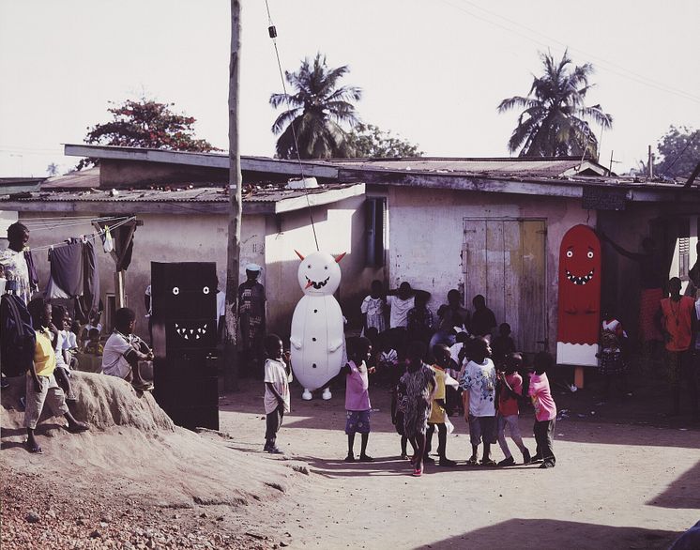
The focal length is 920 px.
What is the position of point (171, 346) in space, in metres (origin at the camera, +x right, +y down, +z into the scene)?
(-2.11, 0.85, 10.84)

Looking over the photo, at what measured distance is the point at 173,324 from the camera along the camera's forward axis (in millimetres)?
10867

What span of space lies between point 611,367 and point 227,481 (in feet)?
25.2

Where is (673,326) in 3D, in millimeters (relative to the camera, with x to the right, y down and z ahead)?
(4559, 721, 12938)

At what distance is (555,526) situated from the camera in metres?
7.88

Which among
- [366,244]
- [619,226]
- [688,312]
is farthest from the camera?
[366,244]

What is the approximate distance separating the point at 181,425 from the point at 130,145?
30103 mm

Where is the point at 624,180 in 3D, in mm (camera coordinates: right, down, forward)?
(5017, -1724, 16766)

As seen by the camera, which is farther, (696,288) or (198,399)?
(696,288)

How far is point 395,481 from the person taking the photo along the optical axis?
376 inches

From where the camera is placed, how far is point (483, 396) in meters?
10.2

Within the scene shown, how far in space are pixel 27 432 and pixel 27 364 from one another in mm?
630

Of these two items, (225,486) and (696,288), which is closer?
(225,486)

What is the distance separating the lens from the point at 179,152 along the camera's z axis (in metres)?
20.3

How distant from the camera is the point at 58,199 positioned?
1803cm

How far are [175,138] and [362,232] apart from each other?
71.5ft

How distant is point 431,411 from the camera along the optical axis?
10008mm

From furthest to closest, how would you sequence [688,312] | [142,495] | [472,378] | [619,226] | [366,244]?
[366,244] > [619,226] > [688,312] > [472,378] > [142,495]

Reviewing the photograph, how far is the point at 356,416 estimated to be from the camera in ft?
34.3

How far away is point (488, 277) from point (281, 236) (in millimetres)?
3911

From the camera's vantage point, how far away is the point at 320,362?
14.3 meters

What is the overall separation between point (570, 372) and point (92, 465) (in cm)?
932
